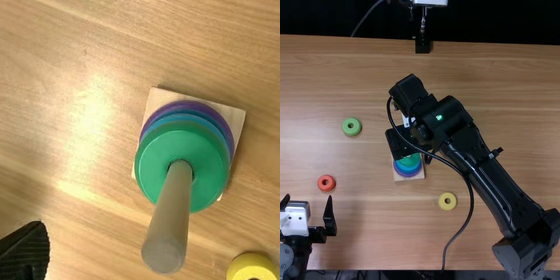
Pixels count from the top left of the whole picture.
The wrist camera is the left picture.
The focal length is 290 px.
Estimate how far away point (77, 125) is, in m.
0.28
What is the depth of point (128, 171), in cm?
28.1
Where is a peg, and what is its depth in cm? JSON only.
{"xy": [171, 228], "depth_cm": 9.4}
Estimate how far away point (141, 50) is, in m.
0.26
